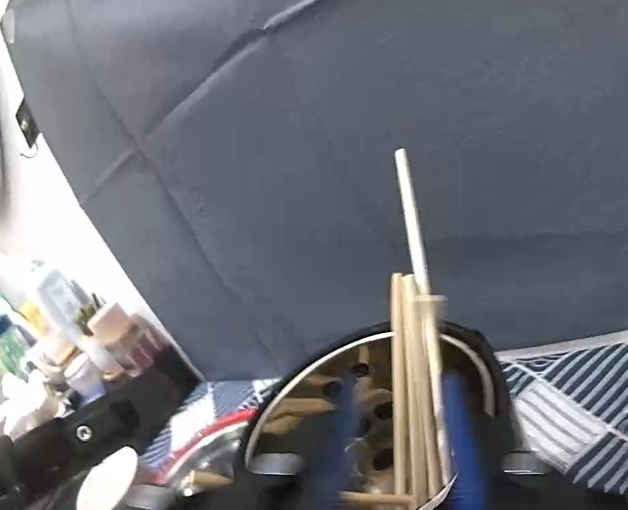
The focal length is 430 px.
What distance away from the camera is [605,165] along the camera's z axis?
0.216 meters

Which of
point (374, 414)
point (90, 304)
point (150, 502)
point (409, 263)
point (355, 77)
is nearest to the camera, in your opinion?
point (150, 502)

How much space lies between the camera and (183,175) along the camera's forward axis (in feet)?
1.276

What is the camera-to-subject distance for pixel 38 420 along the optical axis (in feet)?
1.859

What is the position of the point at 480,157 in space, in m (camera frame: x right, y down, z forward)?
(0.106, -0.064, 0.256)

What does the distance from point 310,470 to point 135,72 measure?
14.94 inches

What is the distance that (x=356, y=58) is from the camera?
0.257 meters

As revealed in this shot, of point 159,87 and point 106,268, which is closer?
point 159,87

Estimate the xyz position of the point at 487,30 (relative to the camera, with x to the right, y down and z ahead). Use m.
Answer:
(0.095, -0.134, 0.210)

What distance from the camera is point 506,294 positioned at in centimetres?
30.3

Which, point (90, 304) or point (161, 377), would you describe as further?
point (90, 304)

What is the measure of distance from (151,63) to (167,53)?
0.077ft

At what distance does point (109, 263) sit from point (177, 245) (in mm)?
182

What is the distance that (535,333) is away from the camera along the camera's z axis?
31.0cm

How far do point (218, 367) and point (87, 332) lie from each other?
246 mm

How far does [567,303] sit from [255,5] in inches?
12.57

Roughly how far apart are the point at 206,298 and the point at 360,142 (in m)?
0.279

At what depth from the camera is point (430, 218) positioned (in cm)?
29.8

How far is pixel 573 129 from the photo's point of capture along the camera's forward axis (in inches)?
8.50

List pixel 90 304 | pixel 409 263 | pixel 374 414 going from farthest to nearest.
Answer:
1. pixel 90 304
2. pixel 409 263
3. pixel 374 414

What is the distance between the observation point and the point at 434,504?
0.096 m

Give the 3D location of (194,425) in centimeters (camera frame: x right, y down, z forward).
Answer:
(-16.3, 21.7, 51.2)

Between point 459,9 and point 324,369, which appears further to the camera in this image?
point 459,9
